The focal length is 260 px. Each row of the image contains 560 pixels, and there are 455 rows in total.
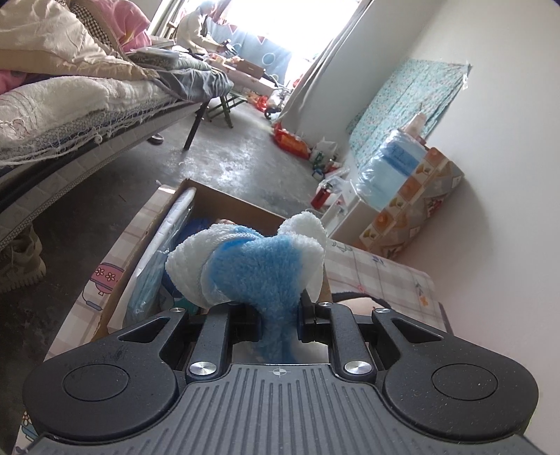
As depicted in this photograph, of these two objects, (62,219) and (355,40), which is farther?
(355,40)

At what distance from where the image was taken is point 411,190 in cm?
96.9

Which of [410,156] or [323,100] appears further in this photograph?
[323,100]

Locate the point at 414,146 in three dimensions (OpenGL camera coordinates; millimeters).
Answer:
(609, 389, -1047)

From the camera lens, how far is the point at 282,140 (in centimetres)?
234.6

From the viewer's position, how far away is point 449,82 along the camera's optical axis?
3.851 feet

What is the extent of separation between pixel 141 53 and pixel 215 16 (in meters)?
2.80

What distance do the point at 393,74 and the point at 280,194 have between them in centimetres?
169.8

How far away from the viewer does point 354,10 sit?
1.88 metres

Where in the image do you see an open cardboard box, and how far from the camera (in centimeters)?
(224,207), 35.6 centimeters

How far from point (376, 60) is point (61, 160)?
104.59 inches

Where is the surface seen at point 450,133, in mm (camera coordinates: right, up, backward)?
(877, 510, -1093)

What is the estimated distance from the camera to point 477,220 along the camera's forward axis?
0.79 meters

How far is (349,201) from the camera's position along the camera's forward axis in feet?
4.31

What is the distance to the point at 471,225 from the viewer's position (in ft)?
2.64

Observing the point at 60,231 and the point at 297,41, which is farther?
the point at 297,41

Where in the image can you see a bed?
[70, 105]

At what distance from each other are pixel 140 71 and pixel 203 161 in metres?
0.97

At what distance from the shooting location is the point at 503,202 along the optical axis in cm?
68.8
